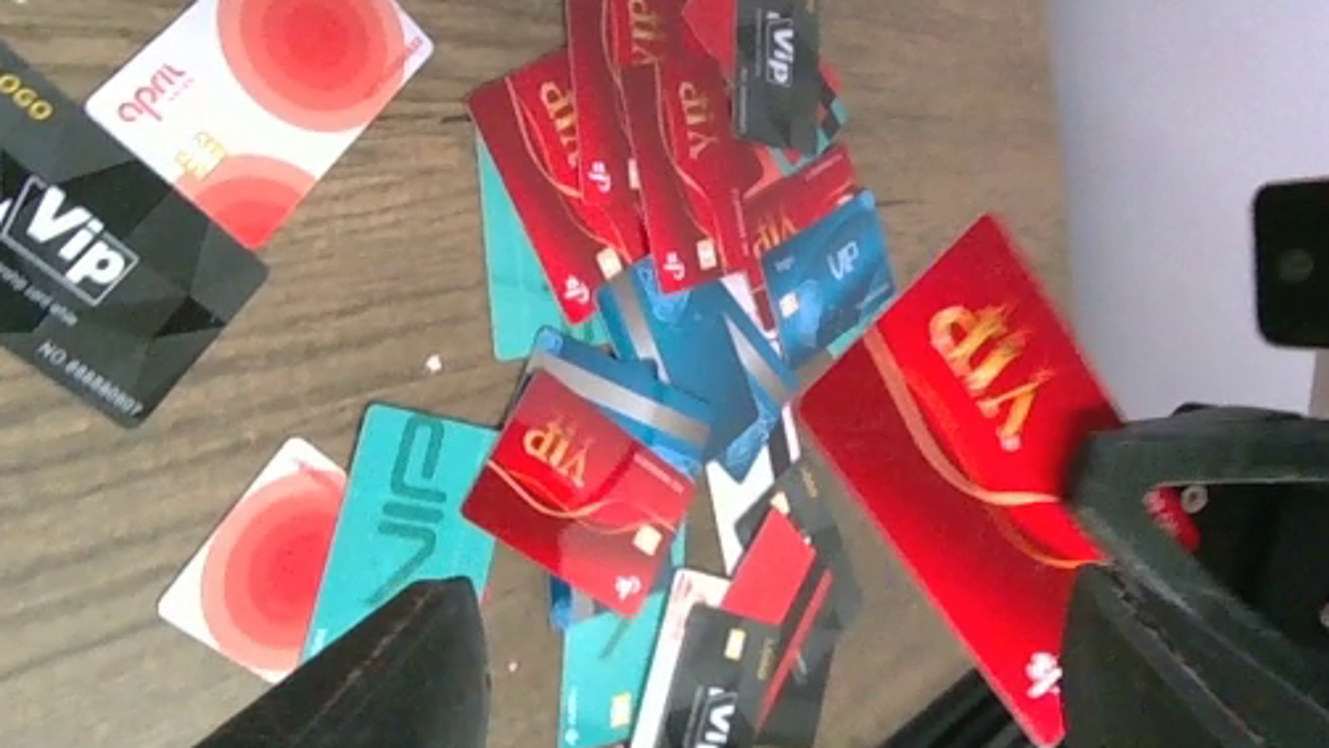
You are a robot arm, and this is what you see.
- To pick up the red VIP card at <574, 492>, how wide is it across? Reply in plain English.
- That'd be about 0.053 meters.
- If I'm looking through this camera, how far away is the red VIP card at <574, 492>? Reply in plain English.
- It's about 0.354 meters away.
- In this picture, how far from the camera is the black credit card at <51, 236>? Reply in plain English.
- About 0.244 meters from the camera.
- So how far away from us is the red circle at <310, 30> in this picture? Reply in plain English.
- That's 0.293 meters.
